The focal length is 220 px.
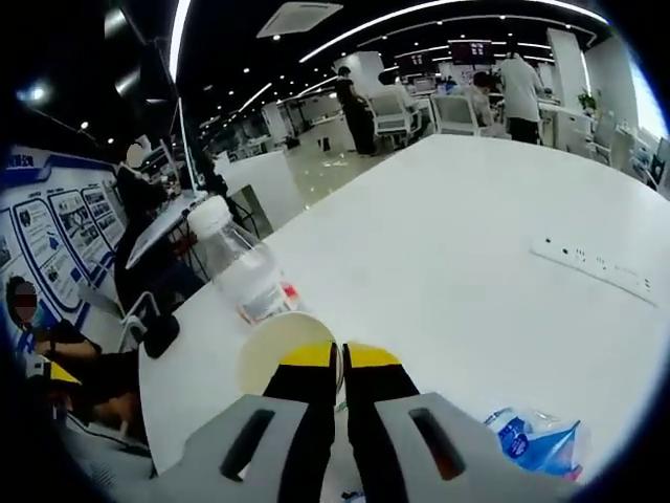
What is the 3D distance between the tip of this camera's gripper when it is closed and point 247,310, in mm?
91

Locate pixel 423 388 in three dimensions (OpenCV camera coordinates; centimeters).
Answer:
(7.3, 12.2, 15.4)

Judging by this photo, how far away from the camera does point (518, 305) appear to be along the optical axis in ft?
0.569

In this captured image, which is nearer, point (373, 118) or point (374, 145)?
point (373, 118)

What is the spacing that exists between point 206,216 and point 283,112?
5.820m

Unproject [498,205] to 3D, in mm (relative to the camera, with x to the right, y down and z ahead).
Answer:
(279, -73, 310)

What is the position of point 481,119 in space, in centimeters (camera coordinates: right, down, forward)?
(128.0, -115.6, 145.4)

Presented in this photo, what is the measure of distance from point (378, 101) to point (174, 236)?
2.491m

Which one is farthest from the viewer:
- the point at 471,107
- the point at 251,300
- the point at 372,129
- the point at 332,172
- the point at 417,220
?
the point at 332,172

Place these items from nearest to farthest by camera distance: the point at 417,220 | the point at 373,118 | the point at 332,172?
the point at 417,220 < the point at 373,118 < the point at 332,172

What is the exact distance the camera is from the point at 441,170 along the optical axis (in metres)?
0.485

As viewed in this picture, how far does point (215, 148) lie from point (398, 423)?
5.829 meters

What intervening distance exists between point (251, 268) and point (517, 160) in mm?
663

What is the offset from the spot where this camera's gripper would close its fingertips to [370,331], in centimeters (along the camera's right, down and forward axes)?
(2.1, 3.3, 9.3)

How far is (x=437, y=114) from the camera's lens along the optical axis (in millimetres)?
1934

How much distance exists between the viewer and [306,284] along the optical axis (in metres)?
0.311

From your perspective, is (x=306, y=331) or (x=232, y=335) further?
(x=232, y=335)

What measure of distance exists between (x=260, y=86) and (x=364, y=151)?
3646 millimetres

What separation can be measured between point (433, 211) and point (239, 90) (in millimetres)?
5965

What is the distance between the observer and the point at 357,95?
269.4 cm

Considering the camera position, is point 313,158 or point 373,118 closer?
point 373,118

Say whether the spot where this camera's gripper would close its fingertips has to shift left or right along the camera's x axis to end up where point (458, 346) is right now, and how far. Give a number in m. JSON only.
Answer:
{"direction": "right", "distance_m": 0.100}

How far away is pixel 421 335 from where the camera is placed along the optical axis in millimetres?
196

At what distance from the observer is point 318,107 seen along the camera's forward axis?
4718mm

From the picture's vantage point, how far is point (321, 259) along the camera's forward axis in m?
0.347

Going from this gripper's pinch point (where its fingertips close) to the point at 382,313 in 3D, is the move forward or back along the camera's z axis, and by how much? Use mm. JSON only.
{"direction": "forward", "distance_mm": 106}

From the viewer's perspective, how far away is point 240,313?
0.542ft
